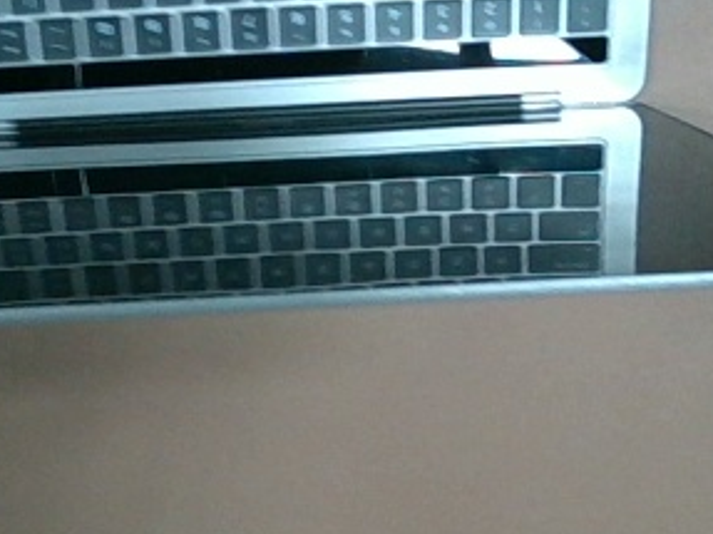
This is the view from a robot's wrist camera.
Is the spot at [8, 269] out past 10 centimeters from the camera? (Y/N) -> Y
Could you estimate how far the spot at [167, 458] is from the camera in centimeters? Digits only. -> 44.2
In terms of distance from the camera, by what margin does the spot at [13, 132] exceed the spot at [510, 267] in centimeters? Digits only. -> 14.0
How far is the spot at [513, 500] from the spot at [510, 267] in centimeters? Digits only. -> 25.3
